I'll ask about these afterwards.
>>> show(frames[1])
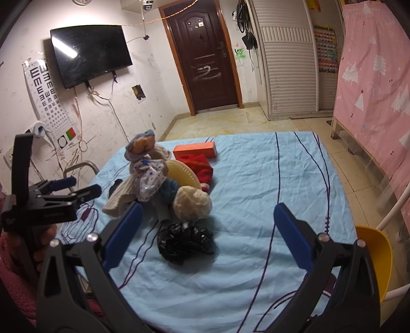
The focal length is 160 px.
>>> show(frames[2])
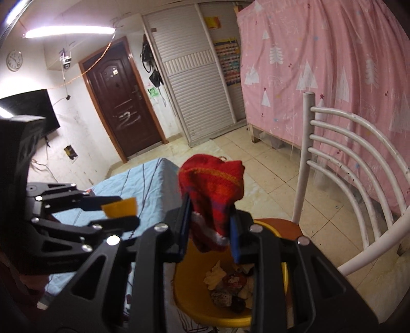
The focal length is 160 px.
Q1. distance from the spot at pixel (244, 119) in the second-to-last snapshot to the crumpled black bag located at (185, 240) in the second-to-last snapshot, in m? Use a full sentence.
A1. distance from the spot at pixel (244, 119) in the second-to-last snapshot to the crumpled black bag located at (185, 240) in the second-to-last snapshot is roughly 2.127 meters

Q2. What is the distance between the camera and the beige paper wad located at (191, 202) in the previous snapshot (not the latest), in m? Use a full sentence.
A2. Measured from the camera, the beige paper wad located at (191, 202) in the previous snapshot (not the latest) is 0.191 meters away.

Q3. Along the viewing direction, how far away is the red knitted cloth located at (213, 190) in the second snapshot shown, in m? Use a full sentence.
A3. In camera coordinates, the red knitted cloth located at (213, 190) in the second snapshot shown has a depth of 0.108 meters.

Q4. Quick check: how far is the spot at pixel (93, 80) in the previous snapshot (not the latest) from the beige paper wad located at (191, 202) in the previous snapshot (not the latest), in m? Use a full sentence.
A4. The segment joining the spot at pixel (93, 80) in the previous snapshot (not the latest) and the beige paper wad located at (191, 202) in the previous snapshot (not the latest) has a length of 1.425 meters.

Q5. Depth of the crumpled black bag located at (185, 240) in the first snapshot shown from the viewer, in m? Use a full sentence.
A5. The crumpled black bag located at (185, 240) in the first snapshot shown has a depth from the camera of 0.161 meters.

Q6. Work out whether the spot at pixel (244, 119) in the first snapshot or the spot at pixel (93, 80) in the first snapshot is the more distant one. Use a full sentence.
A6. Depth comparison of the spot at pixel (244, 119) in the first snapshot and the spot at pixel (93, 80) in the first snapshot: the farther is the spot at pixel (244, 119) in the first snapshot.

